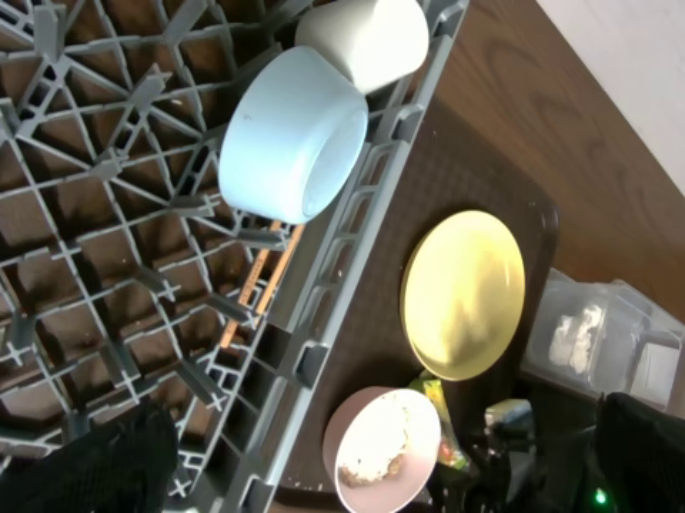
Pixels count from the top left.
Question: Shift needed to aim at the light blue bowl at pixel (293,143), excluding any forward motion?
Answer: left by 4.9cm, up by 1.5cm

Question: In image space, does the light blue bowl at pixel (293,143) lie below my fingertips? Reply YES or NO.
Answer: NO

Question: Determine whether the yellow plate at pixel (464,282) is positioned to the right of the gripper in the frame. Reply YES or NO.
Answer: YES

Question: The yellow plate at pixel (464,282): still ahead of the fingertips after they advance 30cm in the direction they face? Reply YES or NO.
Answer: YES

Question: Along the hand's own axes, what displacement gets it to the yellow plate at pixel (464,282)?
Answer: right by 9.3cm, down by 18.1cm, forward by 38.3cm

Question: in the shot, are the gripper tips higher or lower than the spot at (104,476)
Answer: higher

